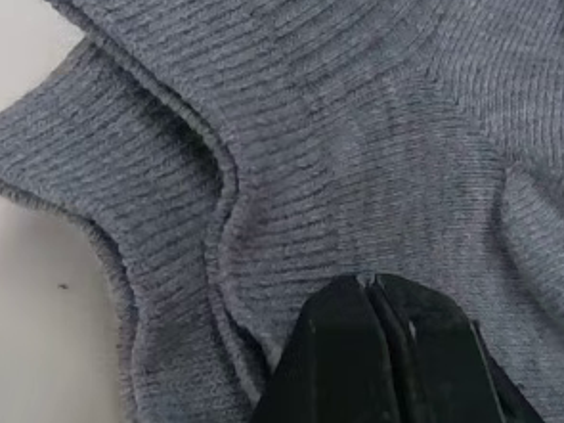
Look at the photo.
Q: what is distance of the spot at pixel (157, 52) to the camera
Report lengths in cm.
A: 9.1 cm
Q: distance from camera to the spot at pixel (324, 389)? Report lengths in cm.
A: 6.7 cm
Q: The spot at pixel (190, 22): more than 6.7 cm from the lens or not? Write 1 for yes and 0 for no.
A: 1
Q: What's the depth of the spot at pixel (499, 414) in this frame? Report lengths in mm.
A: 65 mm
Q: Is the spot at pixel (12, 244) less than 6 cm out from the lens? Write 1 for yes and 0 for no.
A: 0
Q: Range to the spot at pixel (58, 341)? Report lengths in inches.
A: 4.6 in
